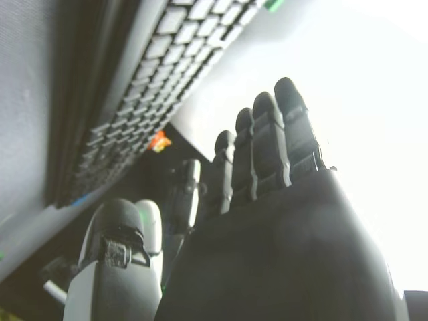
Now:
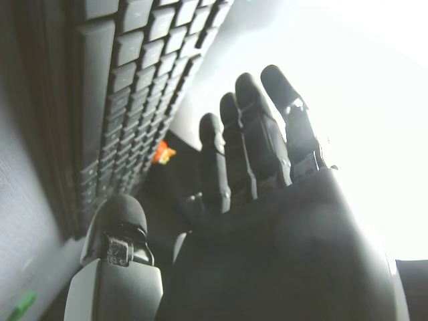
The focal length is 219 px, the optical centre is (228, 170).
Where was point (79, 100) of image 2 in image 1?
[118, 57]
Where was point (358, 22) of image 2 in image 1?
[365, 55]
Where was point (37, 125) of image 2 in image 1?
[68, 73]
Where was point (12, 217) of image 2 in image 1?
[13, 160]
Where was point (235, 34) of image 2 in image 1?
[251, 42]
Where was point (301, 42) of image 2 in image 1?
[311, 62]
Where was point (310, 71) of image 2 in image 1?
[314, 90]
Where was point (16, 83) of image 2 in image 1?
[68, 26]
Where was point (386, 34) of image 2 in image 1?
[387, 71]
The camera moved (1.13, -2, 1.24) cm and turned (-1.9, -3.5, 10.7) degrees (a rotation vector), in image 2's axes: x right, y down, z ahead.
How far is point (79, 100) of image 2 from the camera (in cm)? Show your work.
Match in image 1: (118, 57)
Lens distortion: small
Without the rotation = (118, 57) rotated by (1.9, 3.5, -10.7) degrees = (113, 72)
Shift in x = 113 - 79 = 34 px
Pixels from centre = 113 - 228 = -115 px
Depth = (focal length * move right - pixels from centre * move ahead) / shift = (219 * 1.13 - (-115) * 1.24) / 34 = (247.47 - (-142.6)) / 34 = 390.07 / 34 = 11.5 cm
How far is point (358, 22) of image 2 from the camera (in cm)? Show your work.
Match in image 1: (365, 55)
Lens distortion: small
Without the rotation = (365, 55) rotated by (1.9, 3.5, -10.7) degrees = (361, 15)
Shift in y = 15 - 22 = -7 px, too small to triangulate
Estimated depth ~ 35.9 cm
